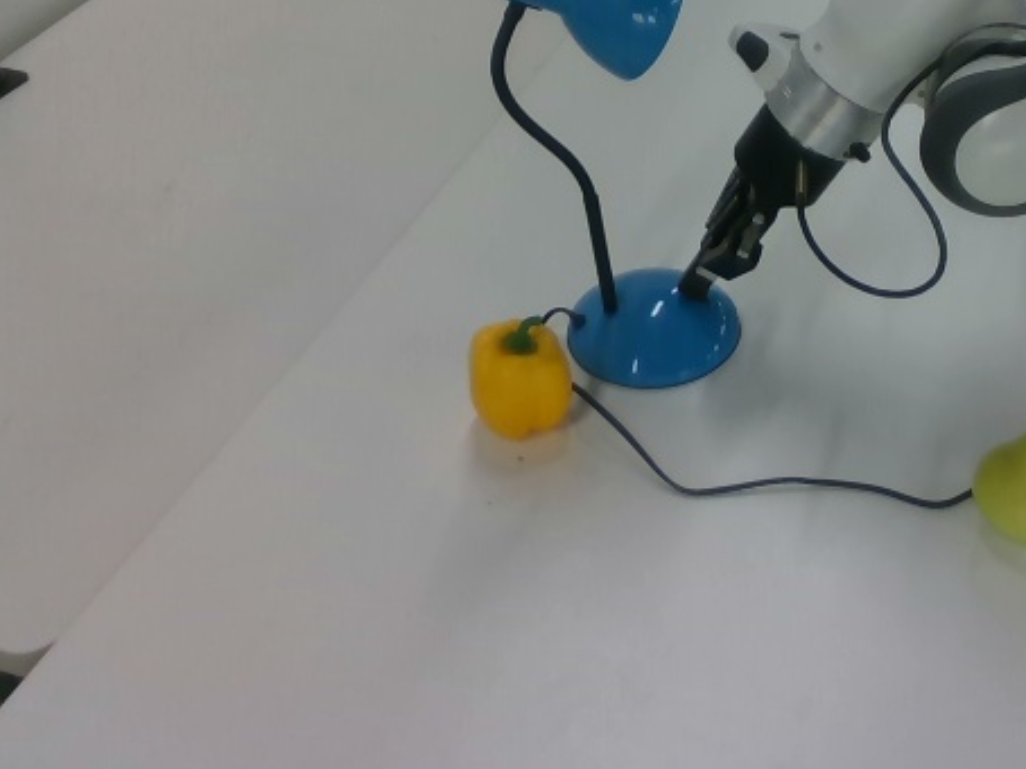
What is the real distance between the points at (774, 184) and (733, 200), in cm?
4.4
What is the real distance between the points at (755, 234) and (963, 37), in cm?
20.5
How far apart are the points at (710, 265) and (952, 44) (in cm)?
24.2
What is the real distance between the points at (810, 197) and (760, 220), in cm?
4.0
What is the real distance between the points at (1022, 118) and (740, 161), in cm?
23.1
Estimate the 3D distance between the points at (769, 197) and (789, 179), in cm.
2.1
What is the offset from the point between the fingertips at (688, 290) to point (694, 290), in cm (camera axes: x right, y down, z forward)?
0.5, -0.1, -1.6
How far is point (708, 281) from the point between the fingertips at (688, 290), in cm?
3.0
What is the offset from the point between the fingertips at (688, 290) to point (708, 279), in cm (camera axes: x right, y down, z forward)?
1.6, -1.0, -2.6
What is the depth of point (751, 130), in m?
1.00
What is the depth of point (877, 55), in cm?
91.8
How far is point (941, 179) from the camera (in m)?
0.89
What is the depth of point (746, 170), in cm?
99.5
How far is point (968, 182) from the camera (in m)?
0.86
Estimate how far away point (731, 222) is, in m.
1.03
